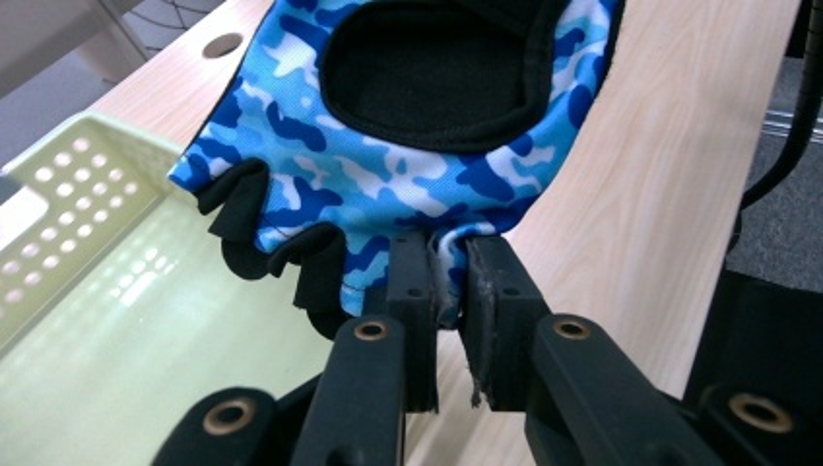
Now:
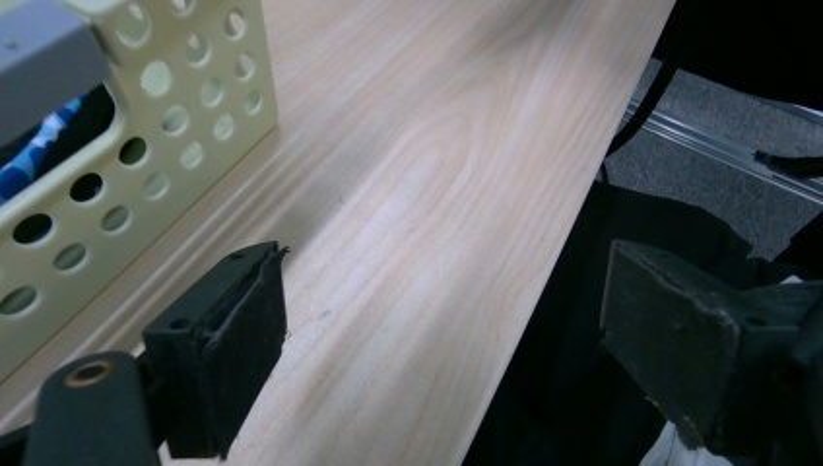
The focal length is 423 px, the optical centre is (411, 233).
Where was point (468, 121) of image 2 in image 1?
[575, 294]
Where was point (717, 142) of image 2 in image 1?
out of view
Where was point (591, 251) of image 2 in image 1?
[713, 350]
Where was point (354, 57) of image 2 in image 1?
hidden
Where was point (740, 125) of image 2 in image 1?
out of view
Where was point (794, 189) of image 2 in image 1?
out of view
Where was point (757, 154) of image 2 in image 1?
out of view
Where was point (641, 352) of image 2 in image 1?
on the gripper
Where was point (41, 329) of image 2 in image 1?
out of view
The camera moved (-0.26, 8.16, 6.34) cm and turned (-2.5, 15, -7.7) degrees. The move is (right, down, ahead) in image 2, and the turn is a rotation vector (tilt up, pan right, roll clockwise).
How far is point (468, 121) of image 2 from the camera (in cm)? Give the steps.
In image 1: (575, 294)
Lens distortion: small
Corrected for the turn = (575, 294) rotated by (2.5, -15, 7.7) degrees = (449, 285)
Disparity in y = 285 − 121 = 164 px
Pixels from centre = 285 − 233 = 52 px
Depth = (focal length × move down − pixels from centre × move ahead) ÷ disparity = (423 × 8.16 − 52 × 6.34) ÷ 164 = (3451.68 − 329.68) ÷ 164 = 3122 ÷ 164 = 19.0 cm
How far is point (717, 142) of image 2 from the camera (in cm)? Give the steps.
In image 1: out of view, so can't triangulate
Estimated depth ≈ 110.8 cm
